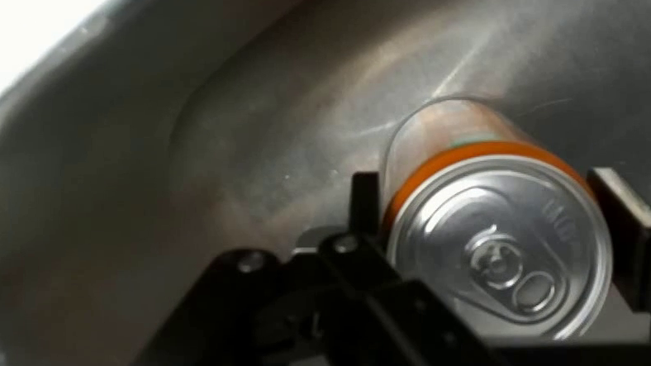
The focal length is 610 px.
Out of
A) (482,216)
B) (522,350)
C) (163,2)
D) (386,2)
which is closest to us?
(522,350)

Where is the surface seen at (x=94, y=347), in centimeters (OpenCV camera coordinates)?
(-5.5, 3.9, 15.2)

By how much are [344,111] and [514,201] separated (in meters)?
0.111

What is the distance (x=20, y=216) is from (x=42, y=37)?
41 mm

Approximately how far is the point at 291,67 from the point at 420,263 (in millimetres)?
116

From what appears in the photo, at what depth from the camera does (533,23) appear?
226 millimetres

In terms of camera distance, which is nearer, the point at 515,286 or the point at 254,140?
the point at 515,286

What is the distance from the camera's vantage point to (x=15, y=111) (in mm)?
122

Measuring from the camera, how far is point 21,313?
5.43 inches

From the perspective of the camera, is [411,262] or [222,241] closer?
[411,262]

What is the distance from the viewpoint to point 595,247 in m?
0.142

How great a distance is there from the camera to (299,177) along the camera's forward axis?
0.249 meters

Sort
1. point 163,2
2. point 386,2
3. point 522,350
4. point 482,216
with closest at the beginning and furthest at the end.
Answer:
point 522,350 → point 163,2 → point 482,216 → point 386,2

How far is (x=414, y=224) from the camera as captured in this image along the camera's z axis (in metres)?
0.144

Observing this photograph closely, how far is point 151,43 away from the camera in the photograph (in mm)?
138

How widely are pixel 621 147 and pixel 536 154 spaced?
0.119 m

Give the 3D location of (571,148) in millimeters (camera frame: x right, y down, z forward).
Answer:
(100, -14, 238)

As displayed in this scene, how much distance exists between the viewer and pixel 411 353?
0.287ft

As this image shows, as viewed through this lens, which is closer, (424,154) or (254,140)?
(424,154)

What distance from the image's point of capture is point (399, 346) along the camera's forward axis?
8.9cm

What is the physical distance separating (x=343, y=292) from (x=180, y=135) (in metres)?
0.138

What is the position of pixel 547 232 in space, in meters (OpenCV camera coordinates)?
(0.053, 0.012, 0.142)
